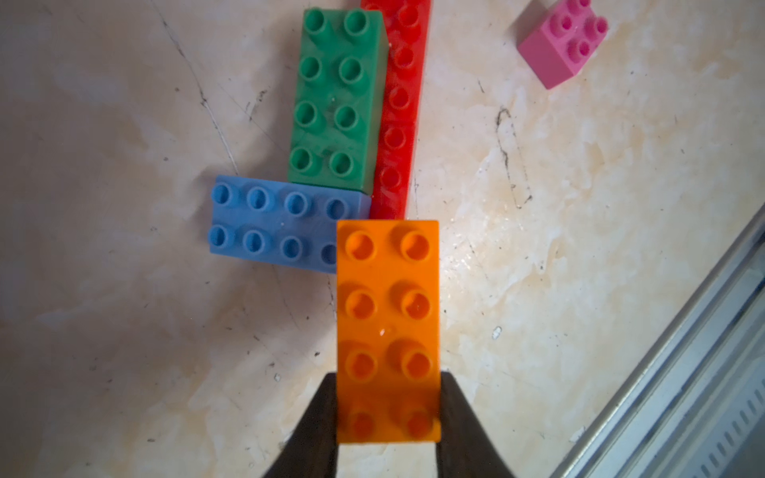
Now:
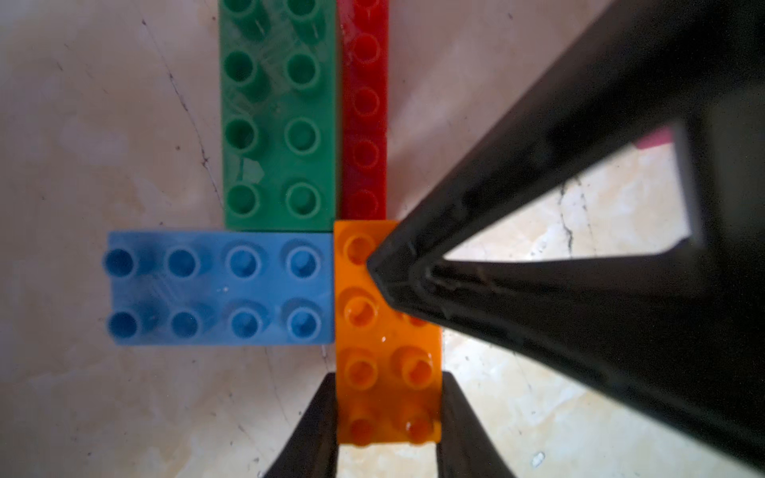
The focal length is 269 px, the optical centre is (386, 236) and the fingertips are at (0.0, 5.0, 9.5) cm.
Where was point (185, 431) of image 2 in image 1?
[204, 347]
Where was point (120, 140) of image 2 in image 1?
[117, 81]
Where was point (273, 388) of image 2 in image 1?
[282, 299]
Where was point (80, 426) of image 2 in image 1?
[98, 355]
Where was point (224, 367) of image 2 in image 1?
[236, 285]
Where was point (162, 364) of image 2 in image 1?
[176, 288]
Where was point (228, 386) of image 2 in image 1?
[242, 302]
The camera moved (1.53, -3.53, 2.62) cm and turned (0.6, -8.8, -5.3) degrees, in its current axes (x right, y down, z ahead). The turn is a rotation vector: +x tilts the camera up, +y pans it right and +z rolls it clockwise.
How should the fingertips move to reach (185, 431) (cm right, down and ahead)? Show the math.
Same point in image 1: (204, 347)
Lens distortion: small
Without the rotation = (204, 347) rotated by (-0.6, 8.8, 5.3) degrees = (250, 326)
Disparity in y = 326 - 431 = -105 px
Pixels from centre = 326 - 236 = 90 px
Depth = (focal length * move down - pixels from centre * move ahead) / disparity = (269 * (-3.53) - 90 * 2.62) / (-105) = (-949.57 - 235.8) / (-105) = -1185.37 / (-105) = 11.3 cm
Right of the camera ≈ -8.5 cm
Down from the camera ≈ 7.7 cm
From the fingertips = (right, down, depth) - fingertips = (-8.5, 7.7, 11.3) - (0.0, 5.0, 9.5) = (-8.5, 2.7, 1.8) cm
Between the fingers? no
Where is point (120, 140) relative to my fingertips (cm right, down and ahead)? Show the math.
Same point in image 1: (117, 81)
Lens distortion: small
Without the rotation = (117, 81) rotated by (-0.6, 8.8, 5.3) degrees = (203, 84)
Disparity in x = 203 - 120 = 83 px
Pixels from centre = 203 - 386 = -183 px
Depth = (focal length * move right - pixels from centre * move ahead) / disparity = (269 * 1.53 - (-183) * 2.62) / 83 = (411.57 - (-479.46)) / 83 = 891.03 / 83 = 10.7 cm
Right of the camera ≈ -10.6 cm
Down from the camera ≈ -3.6 cm
From the fingertips = (right, down, depth) - fingertips = (-10.6, -3.6, 10.7) - (0.0, 5.0, 9.5) = (-10.6, -8.6, 1.2) cm
Between the fingers? no
